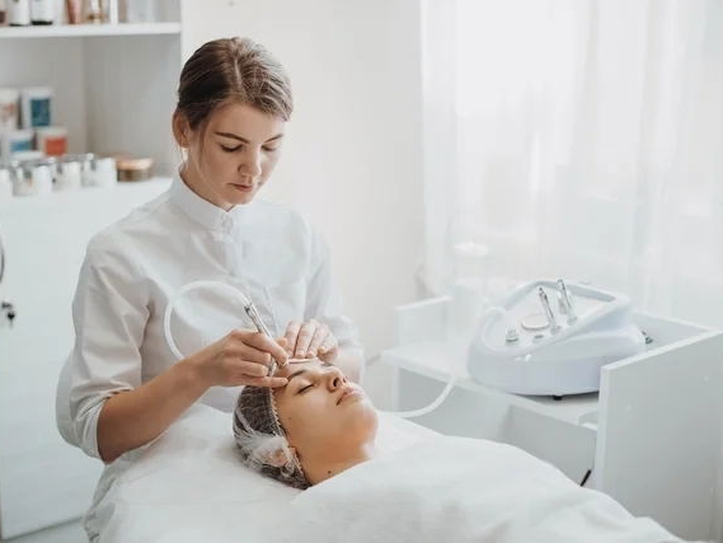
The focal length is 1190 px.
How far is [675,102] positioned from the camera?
2.38m

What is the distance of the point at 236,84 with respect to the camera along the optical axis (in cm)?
175

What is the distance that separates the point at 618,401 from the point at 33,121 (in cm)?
157

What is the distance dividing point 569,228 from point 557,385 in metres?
0.56

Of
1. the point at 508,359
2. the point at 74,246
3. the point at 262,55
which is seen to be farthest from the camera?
the point at 74,246

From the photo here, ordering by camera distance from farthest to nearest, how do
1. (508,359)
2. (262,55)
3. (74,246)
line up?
1. (74,246)
2. (508,359)
3. (262,55)

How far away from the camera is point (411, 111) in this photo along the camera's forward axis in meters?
3.15

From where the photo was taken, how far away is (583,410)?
211cm

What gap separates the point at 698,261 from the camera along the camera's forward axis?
2.42 metres

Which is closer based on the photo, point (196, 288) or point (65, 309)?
point (196, 288)

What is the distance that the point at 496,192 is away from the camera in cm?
279

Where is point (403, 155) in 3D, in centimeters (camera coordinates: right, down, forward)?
(11, -31, 318)

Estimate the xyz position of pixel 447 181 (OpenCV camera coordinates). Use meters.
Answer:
(0.21, -0.22, 2.92)

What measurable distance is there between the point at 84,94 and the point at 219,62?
131 centimetres

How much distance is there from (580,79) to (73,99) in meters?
1.26

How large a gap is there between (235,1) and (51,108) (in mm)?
516

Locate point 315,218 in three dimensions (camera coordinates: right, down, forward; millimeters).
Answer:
(-119, -139, 3095)

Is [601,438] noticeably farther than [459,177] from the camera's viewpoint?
No

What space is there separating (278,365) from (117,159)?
126 cm

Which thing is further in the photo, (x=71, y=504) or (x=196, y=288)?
(x=71, y=504)

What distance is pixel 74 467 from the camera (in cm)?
275

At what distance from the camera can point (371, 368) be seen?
3.26m

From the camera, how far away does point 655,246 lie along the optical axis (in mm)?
2457
